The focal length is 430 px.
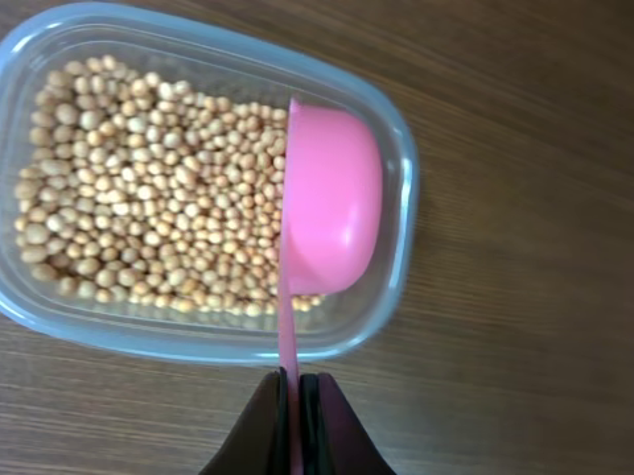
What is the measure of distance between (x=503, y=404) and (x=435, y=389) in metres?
0.056

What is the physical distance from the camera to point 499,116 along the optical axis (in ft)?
0.949

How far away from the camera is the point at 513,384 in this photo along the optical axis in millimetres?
290

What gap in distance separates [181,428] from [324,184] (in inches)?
6.43

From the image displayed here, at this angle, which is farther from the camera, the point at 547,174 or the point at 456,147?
the point at 547,174

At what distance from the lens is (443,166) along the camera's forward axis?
0.895 ft

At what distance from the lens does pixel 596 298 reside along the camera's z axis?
318mm

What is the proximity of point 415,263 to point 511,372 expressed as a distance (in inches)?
4.15

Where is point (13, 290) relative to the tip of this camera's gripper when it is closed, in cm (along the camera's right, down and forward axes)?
(-9.2, -1.8, 3.6)

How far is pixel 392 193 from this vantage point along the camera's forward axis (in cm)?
18.1

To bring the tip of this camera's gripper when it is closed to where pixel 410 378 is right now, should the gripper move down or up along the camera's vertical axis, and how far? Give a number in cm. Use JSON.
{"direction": "down", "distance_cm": 5.1}

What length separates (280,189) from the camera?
19.6 cm

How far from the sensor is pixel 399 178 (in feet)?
0.588

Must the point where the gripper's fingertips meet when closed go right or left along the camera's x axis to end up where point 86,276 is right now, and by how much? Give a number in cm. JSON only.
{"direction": "left", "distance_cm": 8.1}

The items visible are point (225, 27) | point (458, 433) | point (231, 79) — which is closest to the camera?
point (231, 79)

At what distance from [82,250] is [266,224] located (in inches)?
2.99

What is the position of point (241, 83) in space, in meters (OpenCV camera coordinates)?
(-0.031, -0.062, 0.171)

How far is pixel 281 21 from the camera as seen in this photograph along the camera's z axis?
23.7cm

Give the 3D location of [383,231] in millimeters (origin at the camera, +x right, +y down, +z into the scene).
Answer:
(28, -3, 186)

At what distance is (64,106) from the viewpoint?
143mm

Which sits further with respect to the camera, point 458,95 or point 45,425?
point 458,95

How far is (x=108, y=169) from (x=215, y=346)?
7.8 cm

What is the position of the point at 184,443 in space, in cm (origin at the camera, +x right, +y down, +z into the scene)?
(-6.8, 10.6, 21.6)

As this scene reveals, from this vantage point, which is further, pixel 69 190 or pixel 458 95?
pixel 458 95

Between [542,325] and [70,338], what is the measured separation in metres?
0.288

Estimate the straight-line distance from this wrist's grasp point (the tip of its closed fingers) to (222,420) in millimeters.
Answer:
149

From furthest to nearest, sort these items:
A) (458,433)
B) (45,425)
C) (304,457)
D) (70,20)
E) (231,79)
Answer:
(458,433)
(45,425)
(231,79)
(70,20)
(304,457)
